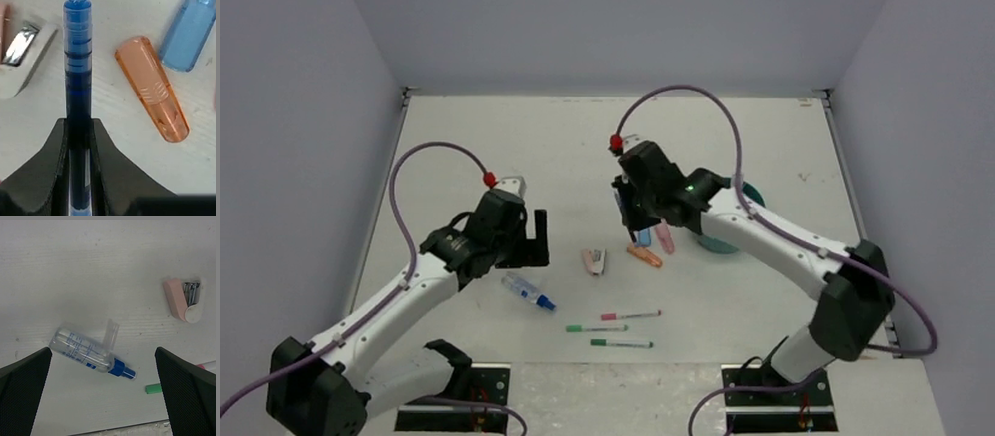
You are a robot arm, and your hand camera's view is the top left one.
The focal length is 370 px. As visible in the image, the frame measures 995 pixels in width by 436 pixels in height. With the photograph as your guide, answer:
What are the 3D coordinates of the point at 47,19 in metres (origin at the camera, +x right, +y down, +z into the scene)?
(-0.045, -0.066, 0.266)

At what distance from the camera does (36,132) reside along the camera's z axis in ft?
0.974

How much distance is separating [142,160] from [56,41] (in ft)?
0.382

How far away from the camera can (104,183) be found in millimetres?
86

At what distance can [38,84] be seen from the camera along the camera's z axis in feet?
0.928

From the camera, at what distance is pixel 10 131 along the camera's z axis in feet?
0.977

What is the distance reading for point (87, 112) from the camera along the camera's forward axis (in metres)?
0.137

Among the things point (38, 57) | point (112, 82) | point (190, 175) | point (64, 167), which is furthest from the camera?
point (190, 175)

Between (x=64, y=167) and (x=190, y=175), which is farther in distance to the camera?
(x=190, y=175)

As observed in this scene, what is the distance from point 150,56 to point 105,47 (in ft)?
0.114

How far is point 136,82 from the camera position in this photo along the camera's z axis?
0.266 metres

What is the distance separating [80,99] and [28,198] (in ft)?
0.201

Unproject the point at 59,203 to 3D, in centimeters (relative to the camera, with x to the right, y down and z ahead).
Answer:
(-1.0, 1.8, 7.2)

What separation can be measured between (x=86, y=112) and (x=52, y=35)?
134 mm

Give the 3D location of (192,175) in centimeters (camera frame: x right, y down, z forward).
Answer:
(6.6, 5.3, 30.1)

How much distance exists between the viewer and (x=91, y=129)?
0.441 ft

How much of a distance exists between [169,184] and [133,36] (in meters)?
0.124

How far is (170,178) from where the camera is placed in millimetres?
303

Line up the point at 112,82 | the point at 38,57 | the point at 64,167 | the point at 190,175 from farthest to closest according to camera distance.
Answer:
1. the point at 190,175
2. the point at 112,82
3. the point at 38,57
4. the point at 64,167

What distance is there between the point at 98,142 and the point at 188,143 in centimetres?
18.6

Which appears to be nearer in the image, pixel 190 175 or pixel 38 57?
pixel 38 57

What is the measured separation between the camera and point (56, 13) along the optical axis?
264 mm
